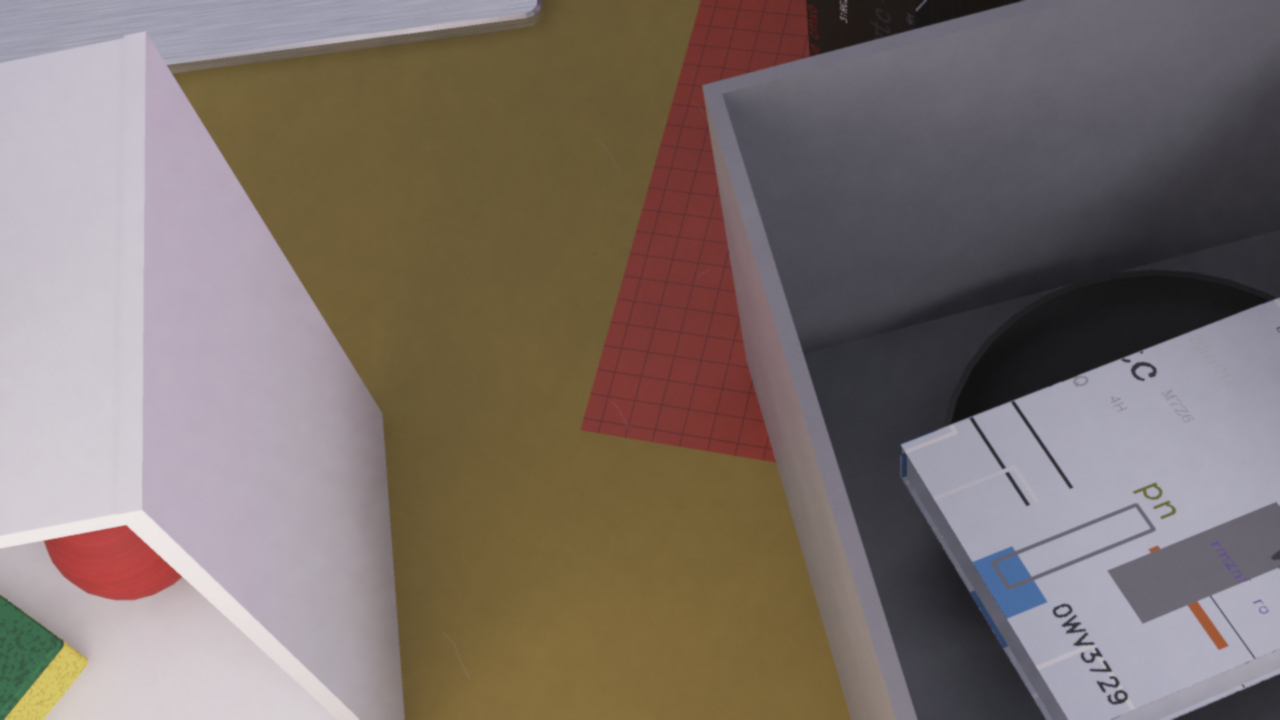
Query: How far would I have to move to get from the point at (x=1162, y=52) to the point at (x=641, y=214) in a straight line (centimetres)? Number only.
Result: 29.4
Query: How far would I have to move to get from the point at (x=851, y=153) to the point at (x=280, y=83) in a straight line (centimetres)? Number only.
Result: 40.0
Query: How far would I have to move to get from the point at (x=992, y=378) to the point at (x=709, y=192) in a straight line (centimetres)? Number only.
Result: 19.0
